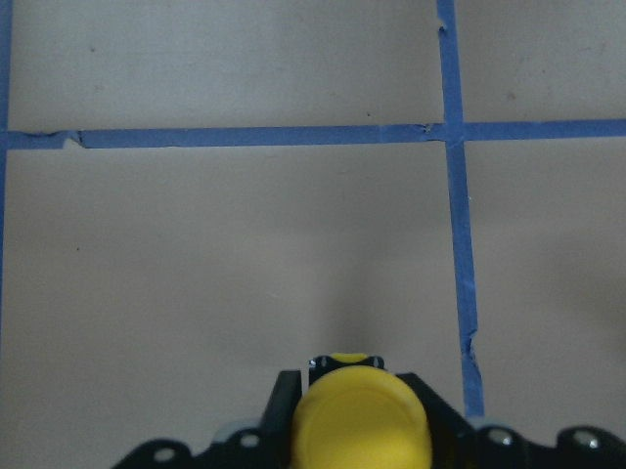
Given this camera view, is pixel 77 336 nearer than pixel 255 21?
Yes

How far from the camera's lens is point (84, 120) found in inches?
9.46

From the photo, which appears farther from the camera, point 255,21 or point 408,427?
point 255,21

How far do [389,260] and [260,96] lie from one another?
0.11m

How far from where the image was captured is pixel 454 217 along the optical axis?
24.0cm

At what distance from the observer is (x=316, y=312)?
0.763 feet

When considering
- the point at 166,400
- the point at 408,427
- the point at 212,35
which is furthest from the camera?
the point at 212,35

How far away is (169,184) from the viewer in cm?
23.8

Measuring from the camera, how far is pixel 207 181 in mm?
239

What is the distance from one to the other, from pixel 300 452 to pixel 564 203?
194mm

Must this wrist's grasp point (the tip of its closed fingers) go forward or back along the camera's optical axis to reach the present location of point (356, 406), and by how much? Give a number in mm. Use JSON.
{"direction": "back", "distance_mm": 24}

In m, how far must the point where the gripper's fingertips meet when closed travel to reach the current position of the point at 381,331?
0.08

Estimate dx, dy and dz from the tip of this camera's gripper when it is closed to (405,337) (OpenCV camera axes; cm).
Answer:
(3.4, -0.5, 7.2)

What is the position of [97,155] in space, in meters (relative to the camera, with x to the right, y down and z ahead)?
(-0.114, -0.041, 0.238)

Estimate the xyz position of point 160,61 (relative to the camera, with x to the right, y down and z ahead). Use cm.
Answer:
(-8.3, -9.4, 24.5)

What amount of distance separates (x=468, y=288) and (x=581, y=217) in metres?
0.07

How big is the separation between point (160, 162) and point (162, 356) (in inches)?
3.92

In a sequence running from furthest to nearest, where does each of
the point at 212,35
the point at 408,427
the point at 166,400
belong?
the point at 212,35
the point at 166,400
the point at 408,427

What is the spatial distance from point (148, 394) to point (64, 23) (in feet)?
0.66

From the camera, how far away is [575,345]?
0.767 feet

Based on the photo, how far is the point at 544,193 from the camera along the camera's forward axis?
0.24 metres

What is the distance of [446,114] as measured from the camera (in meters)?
0.25

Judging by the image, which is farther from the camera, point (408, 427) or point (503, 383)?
point (503, 383)

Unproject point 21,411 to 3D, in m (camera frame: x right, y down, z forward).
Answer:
(-0.146, 0.088, 0.224)

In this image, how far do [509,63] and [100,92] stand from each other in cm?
22.2

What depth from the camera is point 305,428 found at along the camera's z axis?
0.433ft

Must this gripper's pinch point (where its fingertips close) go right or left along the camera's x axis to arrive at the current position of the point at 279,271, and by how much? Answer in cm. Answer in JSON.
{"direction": "left", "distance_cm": 3.0}
